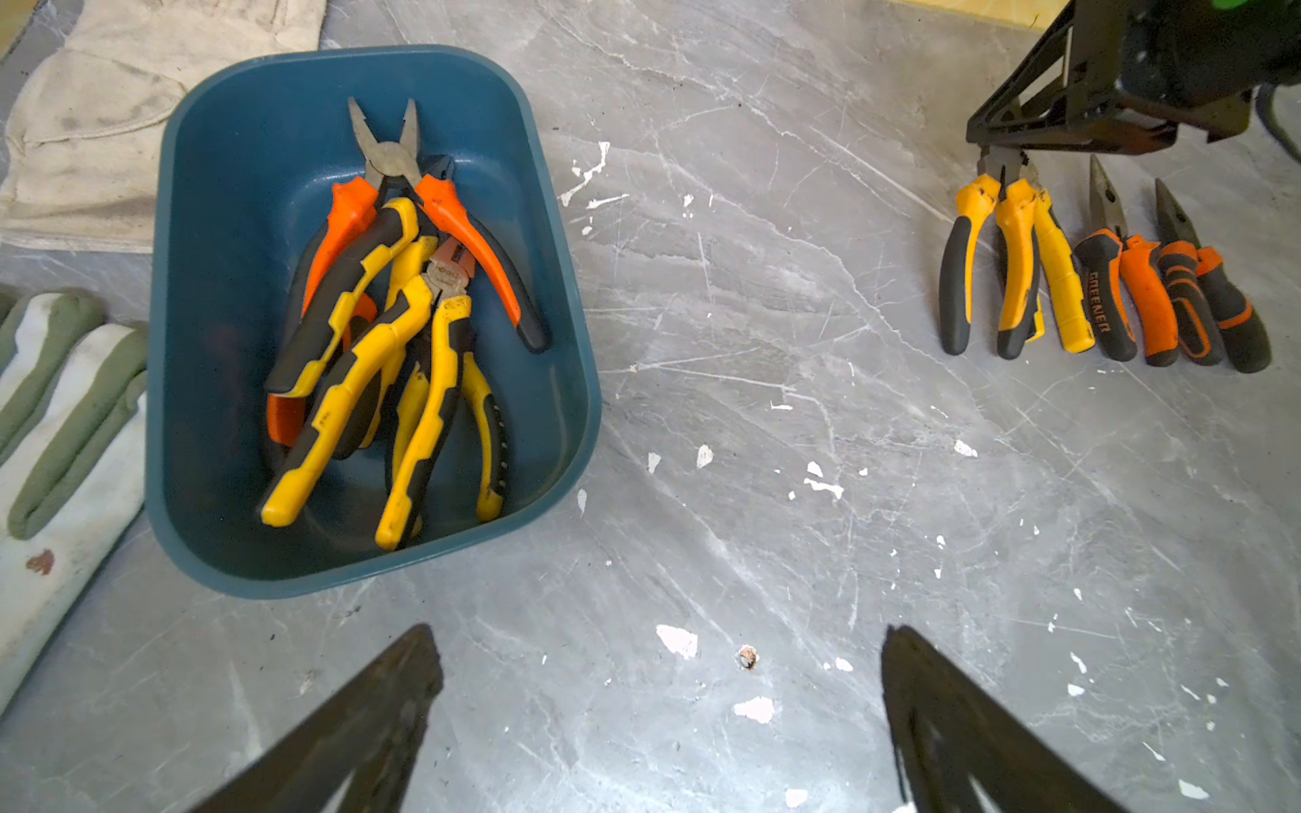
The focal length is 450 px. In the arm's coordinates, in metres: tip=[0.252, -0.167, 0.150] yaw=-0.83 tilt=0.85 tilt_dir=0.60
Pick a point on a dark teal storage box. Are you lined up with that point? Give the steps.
Dark teal storage box: pixel (234, 211)
Spot straight below the gripper: (610, 608)
Gap right in the picture ~ -0.199 m
Gap up in the picture ~ 0.177 m
Picture right, in the arm's axes = (cos(yaw), sin(yaw)) = (cos(-0.83), sin(-0.83)) = (0.675, -0.738)
Picture up, in the arm's axes = (-sin(yaw), cos(yaw)) = (0.738, 0.675)
Move = gap right * picture right + gap up * picture up = -0.199 * (0.675, -0.738) + 0.177 * (0.738, 0.675) = (-0.004, 0.266) m
Goal = tip + move = (0.252, -0.167) + (-0.004, 0.266) = (0.248, 0.099) m
Length of the move = sqrt((-0.004)**2 + 0.266**2) = 0.266 m
Lined up (within 0.02 m)? 0.266 >= 0.02, so no
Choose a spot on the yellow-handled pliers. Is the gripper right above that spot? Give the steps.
Yellow-handled pliers: pixel (955, 280)
Spot straight below the gripper: (610, 608)
Gap right in the picture ~ 0.221 m
Gap up in the picture ~ 0.185 m
Picture right, in the arm's axes = (cos(yaw), sin(yaw)) = (cos(-0.83), sin(-0.83)) = (0.675, -0.738)
Picture up, in the arm's axes = (-sin(yaw), cos(yaw)) = (0.738, 0.675)
Move = gap right * picture right + gap up * picture up = 0.221 * (0.675, -0.738) + 0.185 * (0.738, 0.675) = (0.286, -0.038) m
Goal = tip + move = (0.252, -0.167) + (0.286, -0.038) = (0.538, -0.205) m
Length of the move = sqrt(0.286**2 + (-0.038)**2) = 0.289 m
Lined up (within 0.02 m)? 0.289 >= 0.02, so no
